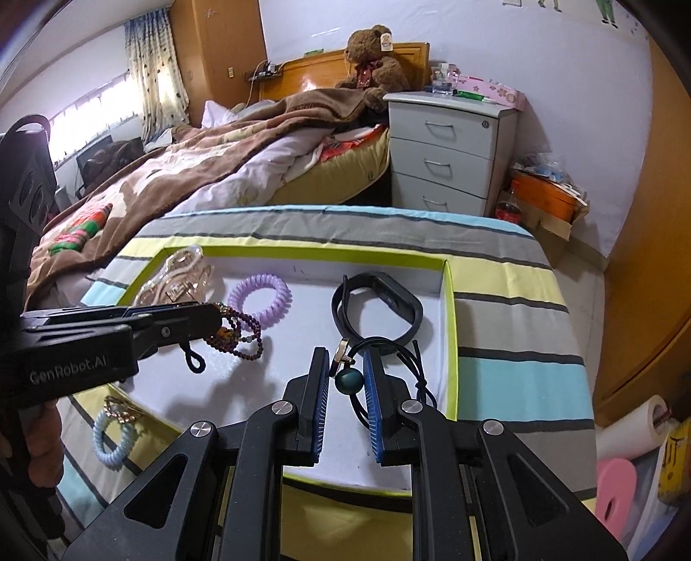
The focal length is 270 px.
Tell me how far into the scene point 152,237 sits, measured from the camera. Tell me briefly. -> Estimated at 12.9 inches.
Which is further off, point 174,155 or point 524,261? Answer in a sentence. -> That's point 174,155.
Distance, point 246,348 to point 174,155? Tell me briefly. -> Straight line: 54.8 inches.
Tell me if point 443,126 is farther away than point 354,153. -> nope
For point 399,108 and point 246,348, whose distance to the camera is larger? Answer in a sentence. -> The more distant is point 399,108.
